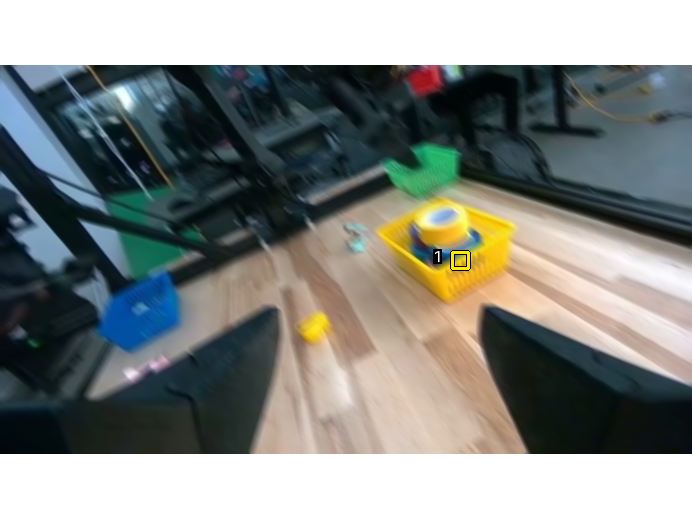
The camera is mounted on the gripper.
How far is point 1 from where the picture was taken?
The depth is 37.2 cm.

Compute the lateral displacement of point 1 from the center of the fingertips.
Approximately 10.4 cm right.

